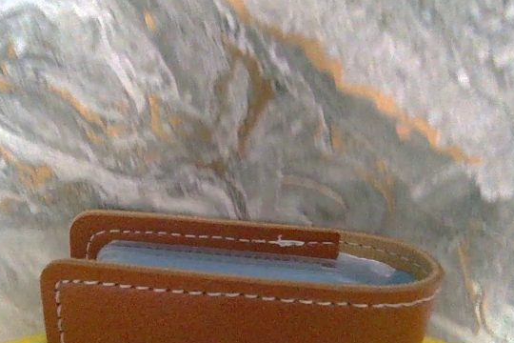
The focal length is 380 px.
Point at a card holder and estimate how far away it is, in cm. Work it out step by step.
Pixel: (195, 329)
Opposite edges: (46, 326), (425, 326)
Apparent span = 425 - 46 = 379 px
Actual span ≈ 6.9 cm
Distance = focal length * actual span / apparent span = 380 * 6.9 / 379 = 6.9 cm
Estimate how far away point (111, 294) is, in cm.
6.5
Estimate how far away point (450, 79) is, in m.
0.07
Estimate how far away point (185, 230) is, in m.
0.08
